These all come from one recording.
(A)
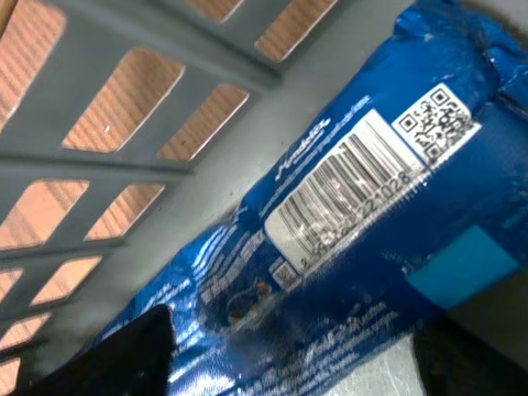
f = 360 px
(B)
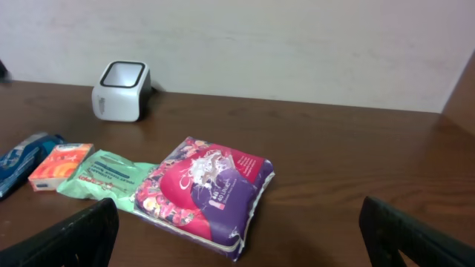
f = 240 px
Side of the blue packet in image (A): right.
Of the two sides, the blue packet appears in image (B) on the left.
